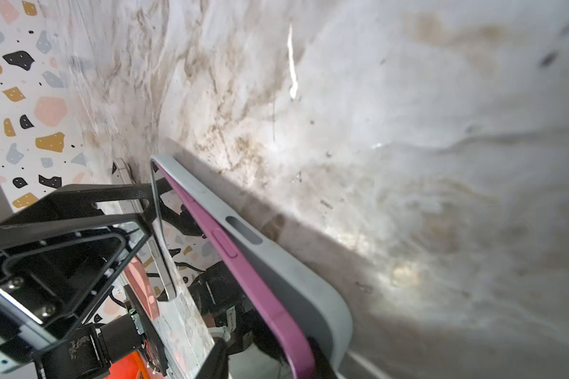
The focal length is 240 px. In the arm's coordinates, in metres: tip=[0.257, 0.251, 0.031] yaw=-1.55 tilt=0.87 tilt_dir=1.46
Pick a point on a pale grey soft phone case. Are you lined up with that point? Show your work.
Pale grey soft phone case: pixel (299, 268)
Where the gripper would land if lowered vertically: (295, 326)
Offset right in the picture ≈ 0.006 m
Offset up in the picture ≈ 0.033 m
Picture right, in the arm's axes = (cos(yaw), sin(yaw)) = (cos(-1.55), sin(-1.55)) = (0.021, -1.000)
Picture up, in the arm's axes = (-sin(yaw), cos(yaw)) = (1.000, 0.021)
Move = offset right × picture right + offset up × picture up = 0.006 × (0.021, -1.000) + 0.033 × (1.000, 0.021) = (0.033, -0.005) m
Target = tip + move = (0.257, 0.251) + (0.033, -0.005) = (0.290, 0.246) m
Length of the move = √(0.033² + (-0.005)²) = 0.033 m
Lined up (within 0.02 m)? 0.033 ≥ 0.02, so no
